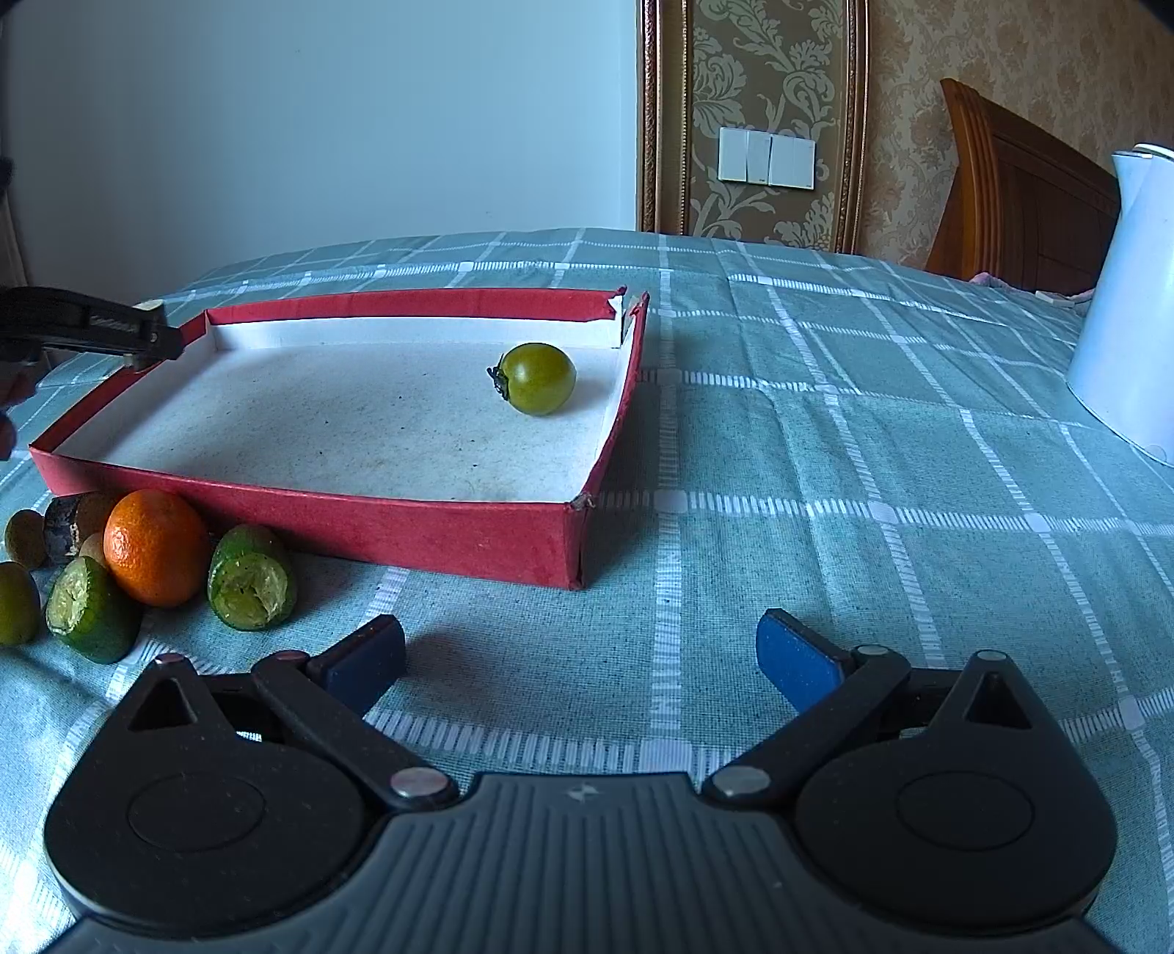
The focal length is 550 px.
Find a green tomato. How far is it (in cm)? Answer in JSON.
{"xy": [532, 376], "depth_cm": 22.8}
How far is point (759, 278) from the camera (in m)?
0.435
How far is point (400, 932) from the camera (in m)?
0.034
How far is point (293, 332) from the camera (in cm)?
32.2
